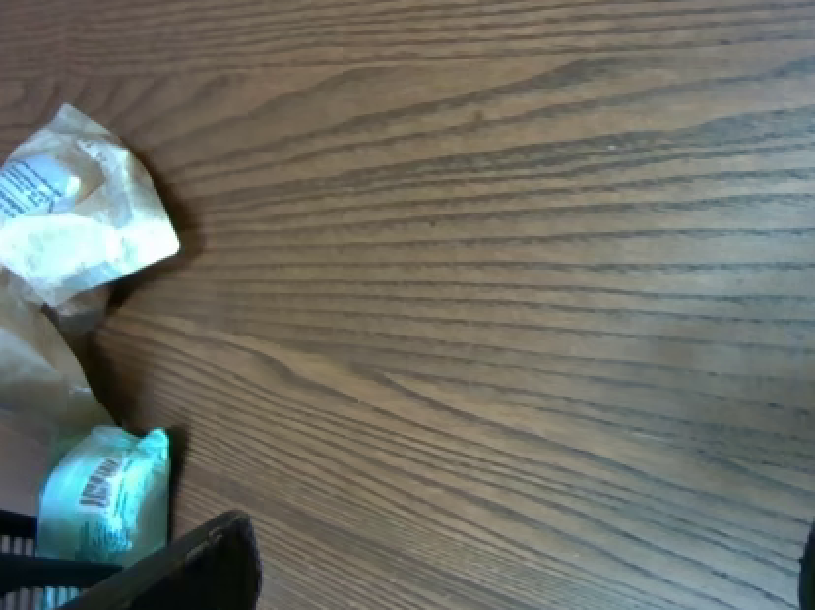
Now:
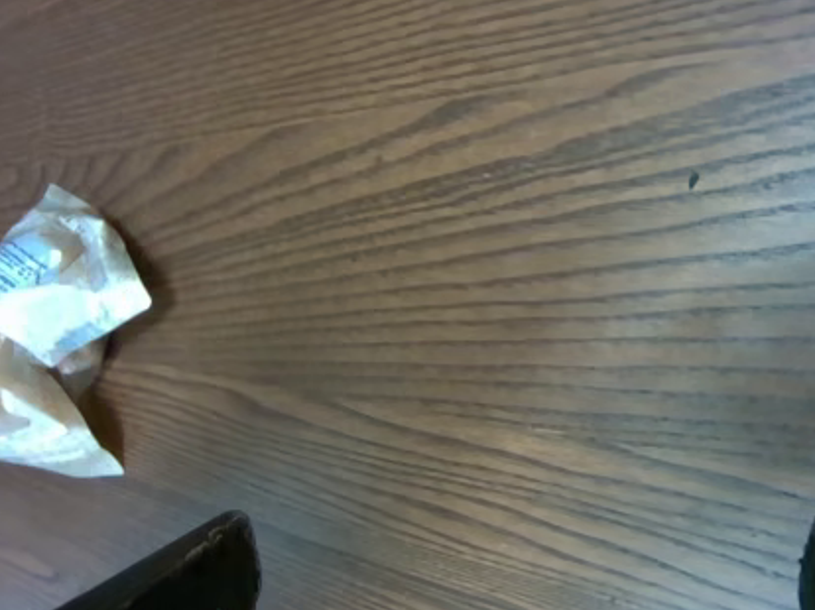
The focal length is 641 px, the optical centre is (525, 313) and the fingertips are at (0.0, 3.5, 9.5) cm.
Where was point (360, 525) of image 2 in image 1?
[401, 516]
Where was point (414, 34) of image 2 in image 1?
out of view
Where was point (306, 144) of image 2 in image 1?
[389, 90]
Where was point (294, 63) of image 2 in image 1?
out of view
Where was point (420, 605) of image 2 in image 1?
[463, 609]
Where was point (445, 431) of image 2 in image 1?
[521, 425]
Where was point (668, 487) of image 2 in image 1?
[786, 511]
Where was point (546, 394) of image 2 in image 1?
[651, 396]
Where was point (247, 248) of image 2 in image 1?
[300, 199]
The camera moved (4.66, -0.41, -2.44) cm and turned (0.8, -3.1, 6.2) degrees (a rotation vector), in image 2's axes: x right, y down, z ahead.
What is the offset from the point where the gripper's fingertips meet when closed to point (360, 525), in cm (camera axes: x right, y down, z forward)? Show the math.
Match in image 1: (401, 516)
Lens distortion: small
Without the rotation = (401, 516) rotated by (-0.8, 3.1, -6.2) degrees = (459, 535)
Parallax in x = 459 − 360 = 99 px
Pixels from centre = 459 − 525 = -66 px
Depth = (focal length × move right − pixels from centre × move ahead) / parallax = (641 × 4.66 − (-66) × (-2.44)) / 99 = (2987.06 − 161.04) / 99 = 2826.02 / 99 = 28.5 cm
Right of the camera = (x − centre x) × depth / focal length = (360 − 525) × 28.5 / 641 = -7.3 cm
Down from the camera = (y − centre y) × depth / focal length = (525 − 313) × 28.5 / 641 = 9.4 cm
From the fingertips = (right, down, depth) − fingertips = (-7.3, 9.4, 28.5) − (0.0, 3.5, 9.5) = (-7.3, 5.9, 19.0) cm
Between the fingers? no
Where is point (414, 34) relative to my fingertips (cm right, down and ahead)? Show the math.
Match in image 1: out of view, so can't triangulate
Depth by eye ≈ 23.7 cm
Right of the camera = (x − centre x) × depth / focal length = (414 − 525) × 23.7 / 641 = -4.1 cm
Down from the camera = (y − centre y) × depth / focal length = (34 − 313) × 23.7 / 641 = -10.3 cm
From the fingertips = (right, down, depth) − fingertips = (-4.1, -10.3, 23.7) − (0.0, 3.5, 9.5) = (-4.1, -13.8, 14.2) cm
Between the fingers? no
